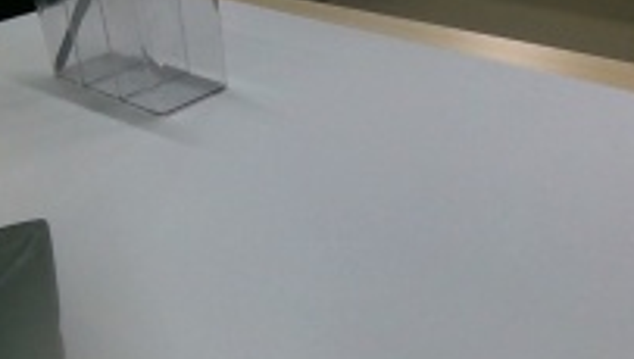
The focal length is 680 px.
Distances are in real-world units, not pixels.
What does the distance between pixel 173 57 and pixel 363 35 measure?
6.92 inches

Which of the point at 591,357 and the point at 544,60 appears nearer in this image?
the point at 591,357

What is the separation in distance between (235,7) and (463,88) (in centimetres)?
26.4

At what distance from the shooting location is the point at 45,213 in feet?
1.092

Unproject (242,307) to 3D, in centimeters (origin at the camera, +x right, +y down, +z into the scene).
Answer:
(-2.9, 5.1, 26.6)

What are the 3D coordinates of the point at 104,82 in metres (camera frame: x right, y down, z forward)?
(-0.138, -0.063, 0.444)

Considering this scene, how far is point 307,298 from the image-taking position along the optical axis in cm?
26.8

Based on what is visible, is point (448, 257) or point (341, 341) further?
point (448, 257)

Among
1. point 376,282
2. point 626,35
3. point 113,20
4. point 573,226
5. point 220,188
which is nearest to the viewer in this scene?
point 376,282

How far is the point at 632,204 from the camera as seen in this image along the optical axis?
0.313 meters

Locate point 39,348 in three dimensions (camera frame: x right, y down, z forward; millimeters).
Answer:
(-34, 21, 82)

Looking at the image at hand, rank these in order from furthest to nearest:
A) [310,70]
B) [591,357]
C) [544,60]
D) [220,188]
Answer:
[544,60], [310,70], [220,188], [591,357]

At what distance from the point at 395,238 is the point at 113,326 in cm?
12.3

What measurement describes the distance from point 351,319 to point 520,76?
0.851 feet

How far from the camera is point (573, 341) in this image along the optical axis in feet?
0.786

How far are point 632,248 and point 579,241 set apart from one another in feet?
0.070

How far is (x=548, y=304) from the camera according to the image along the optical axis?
25.8 centimetres

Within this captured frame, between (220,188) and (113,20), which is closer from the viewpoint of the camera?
(220,188)

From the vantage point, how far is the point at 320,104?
1.402ft

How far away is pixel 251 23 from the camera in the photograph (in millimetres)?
573

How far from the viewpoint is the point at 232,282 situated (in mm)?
279

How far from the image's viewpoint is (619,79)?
0.490 meters

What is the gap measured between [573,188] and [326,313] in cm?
14.5
